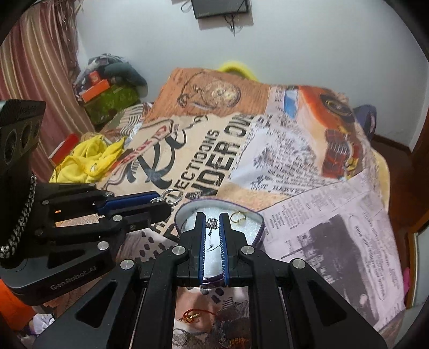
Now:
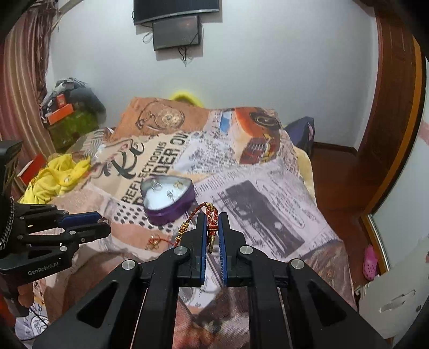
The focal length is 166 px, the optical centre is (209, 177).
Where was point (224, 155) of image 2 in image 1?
[304, 161]
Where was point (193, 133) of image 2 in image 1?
[257, 118]
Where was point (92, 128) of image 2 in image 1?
[132, 102]
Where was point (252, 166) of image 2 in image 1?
[339, 184]
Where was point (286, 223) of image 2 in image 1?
[371, 293]
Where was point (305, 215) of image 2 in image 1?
[390, 278]
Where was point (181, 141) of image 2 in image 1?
[242, 131]
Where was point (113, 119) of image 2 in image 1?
[154, 93]
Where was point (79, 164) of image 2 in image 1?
[110, 147]
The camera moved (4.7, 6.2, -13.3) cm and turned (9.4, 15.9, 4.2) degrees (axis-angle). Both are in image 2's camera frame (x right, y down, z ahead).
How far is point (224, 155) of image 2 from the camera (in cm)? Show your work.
Match in image 1: (304, 161)
Lens distortion: too large to triangulate
Estimated depth ≈ 41.9 cm
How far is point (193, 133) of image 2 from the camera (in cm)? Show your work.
Match in image 1: (257, 118)
Lens distortion: too large to triangulate
Estimated depth ≈ 49.6 cm
